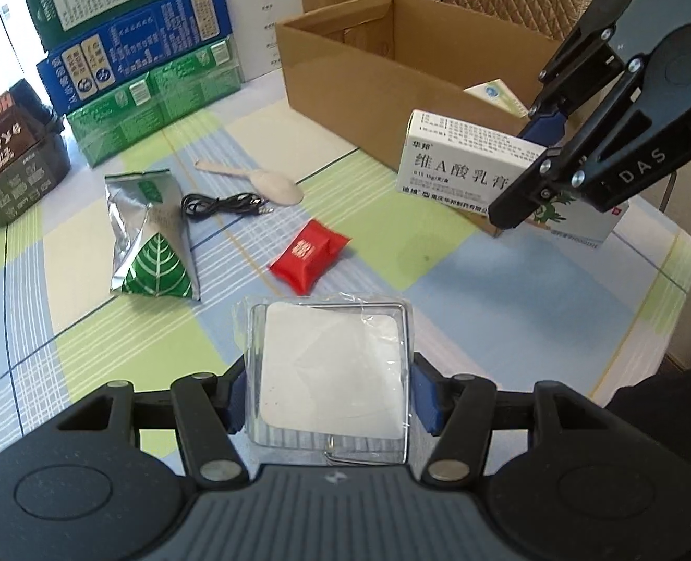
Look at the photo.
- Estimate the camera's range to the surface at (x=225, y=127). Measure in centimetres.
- 47.8 cm
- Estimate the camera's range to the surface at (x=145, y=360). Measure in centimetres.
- 29.4 cm
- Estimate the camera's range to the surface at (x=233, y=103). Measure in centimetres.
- 51.4 cm
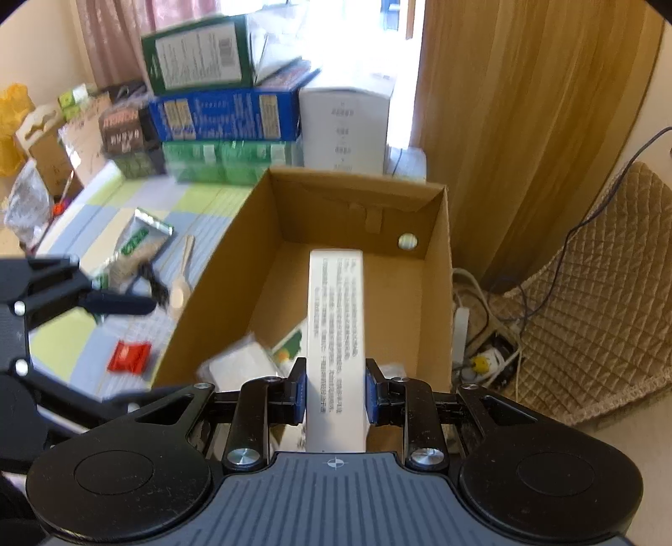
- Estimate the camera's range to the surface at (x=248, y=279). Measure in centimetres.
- 34.2 cm
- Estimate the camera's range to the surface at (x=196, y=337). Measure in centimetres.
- 25.5 cm
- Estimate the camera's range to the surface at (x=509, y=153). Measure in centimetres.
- 46.9 cm
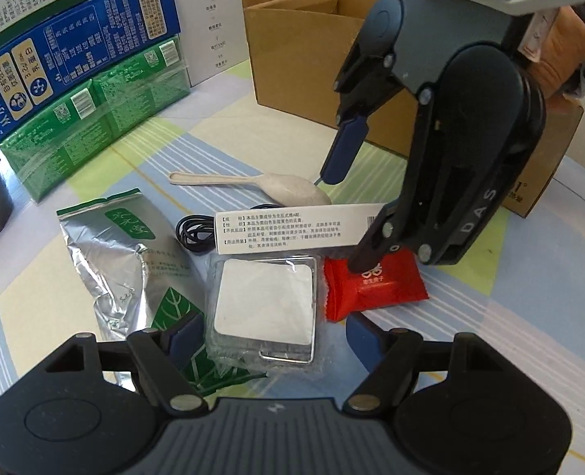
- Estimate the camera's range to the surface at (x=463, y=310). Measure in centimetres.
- 18.7 cm
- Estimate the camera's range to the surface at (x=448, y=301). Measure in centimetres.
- 19.2 cm
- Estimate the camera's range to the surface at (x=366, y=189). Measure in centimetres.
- 26.0 cm
